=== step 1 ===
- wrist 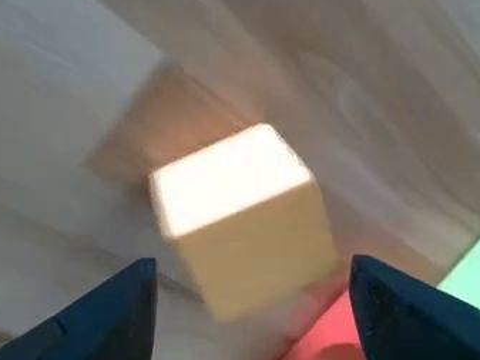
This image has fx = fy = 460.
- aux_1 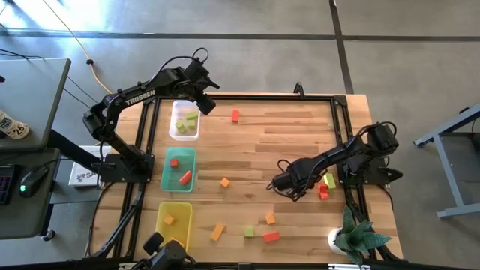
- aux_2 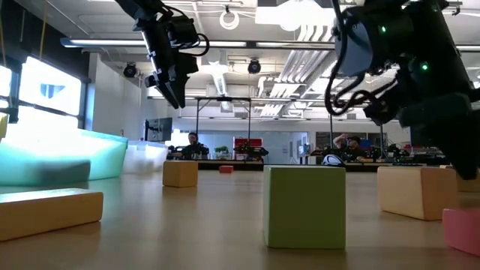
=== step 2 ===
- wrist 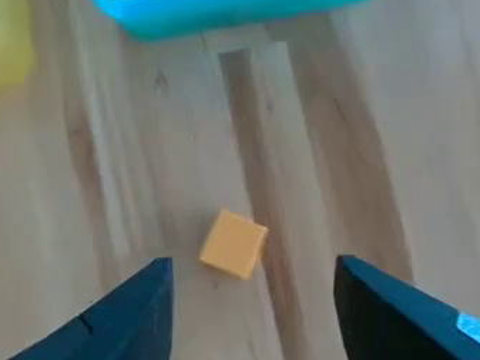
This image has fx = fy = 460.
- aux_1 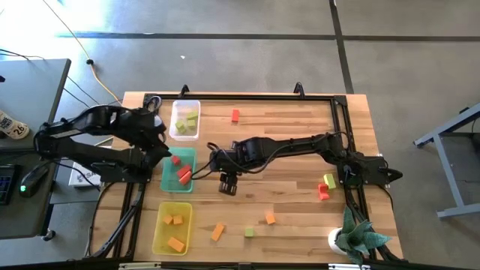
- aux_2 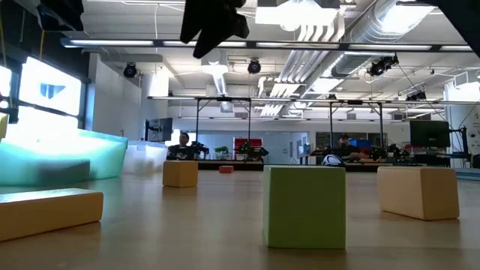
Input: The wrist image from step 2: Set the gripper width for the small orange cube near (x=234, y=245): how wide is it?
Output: About 31 mm
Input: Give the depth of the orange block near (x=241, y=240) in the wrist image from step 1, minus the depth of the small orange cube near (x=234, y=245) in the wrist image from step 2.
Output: -158 mm
